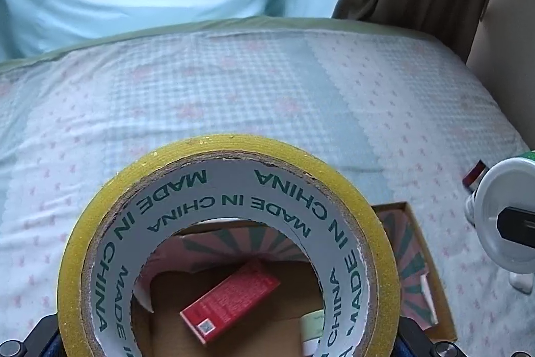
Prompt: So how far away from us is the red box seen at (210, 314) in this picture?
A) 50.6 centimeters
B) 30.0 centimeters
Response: B

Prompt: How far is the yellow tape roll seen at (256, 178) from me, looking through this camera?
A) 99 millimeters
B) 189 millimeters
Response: A

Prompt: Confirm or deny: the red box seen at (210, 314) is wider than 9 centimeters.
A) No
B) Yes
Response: A

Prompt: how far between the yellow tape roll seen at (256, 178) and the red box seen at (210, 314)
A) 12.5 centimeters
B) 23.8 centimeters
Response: B

